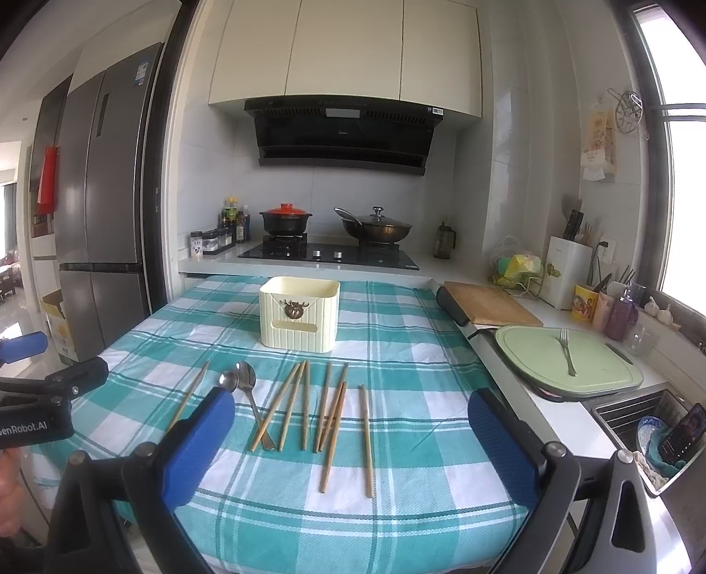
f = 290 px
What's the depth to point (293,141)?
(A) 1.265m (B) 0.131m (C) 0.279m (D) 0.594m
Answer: (A) 1.265m
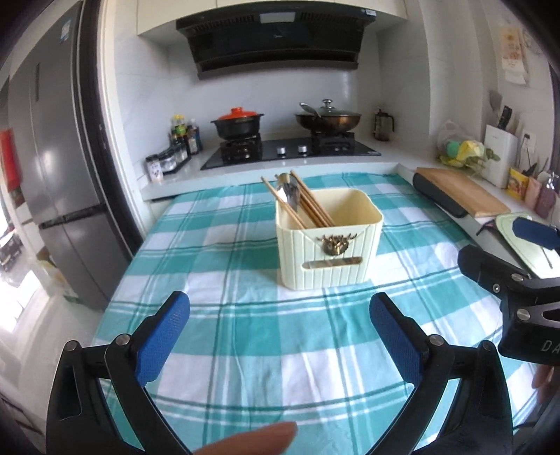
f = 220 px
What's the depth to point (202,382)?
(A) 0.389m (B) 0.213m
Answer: (B) 0.213m
